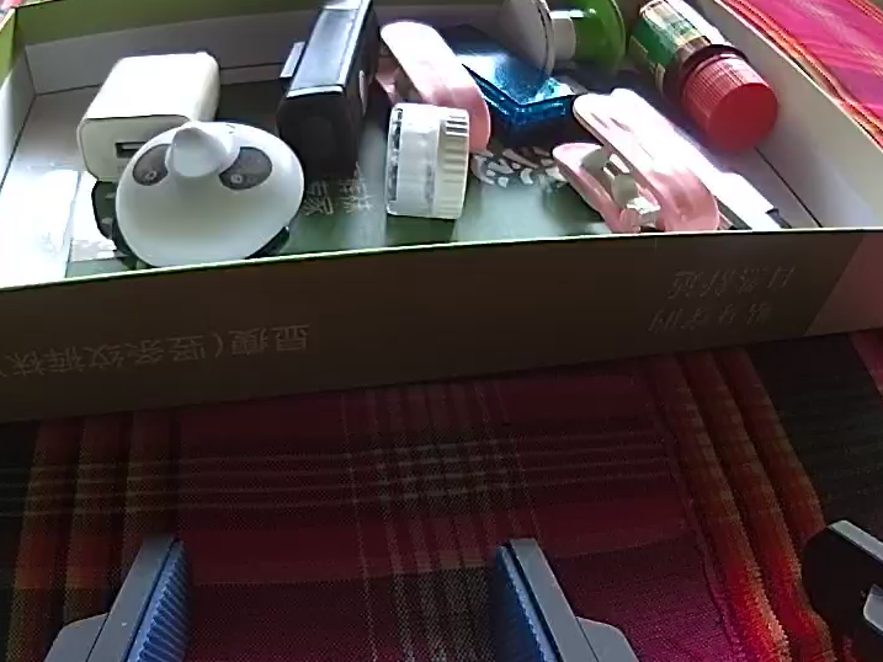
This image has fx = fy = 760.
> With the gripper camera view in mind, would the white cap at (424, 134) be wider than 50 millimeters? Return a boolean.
False
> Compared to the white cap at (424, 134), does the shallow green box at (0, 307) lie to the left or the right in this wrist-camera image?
Left
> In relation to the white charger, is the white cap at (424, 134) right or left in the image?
Right
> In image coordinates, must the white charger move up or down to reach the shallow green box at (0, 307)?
Down
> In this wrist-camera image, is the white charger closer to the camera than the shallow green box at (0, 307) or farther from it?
Farther
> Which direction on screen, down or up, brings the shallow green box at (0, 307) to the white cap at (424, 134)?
Up
